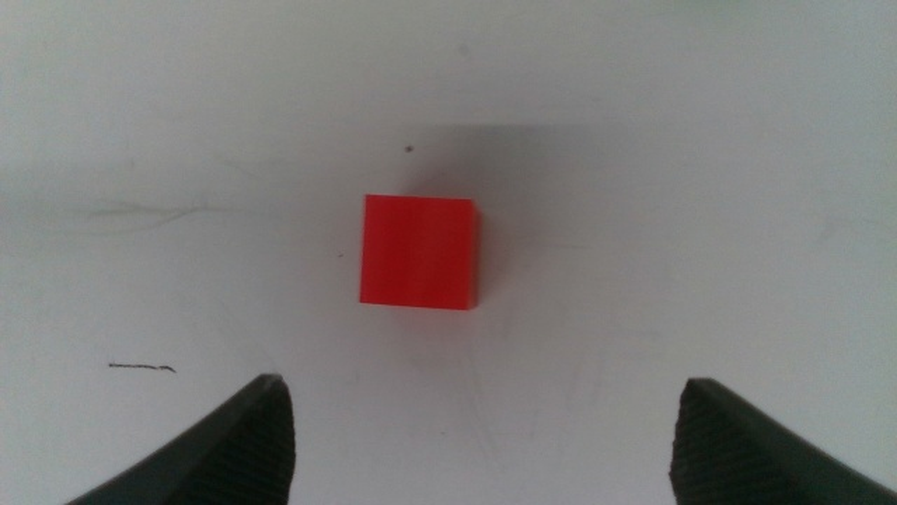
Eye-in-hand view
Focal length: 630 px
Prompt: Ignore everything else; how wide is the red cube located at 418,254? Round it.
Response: Just about 5 centimeters.

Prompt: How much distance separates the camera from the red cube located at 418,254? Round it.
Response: I'd estimate 28 centimeters.

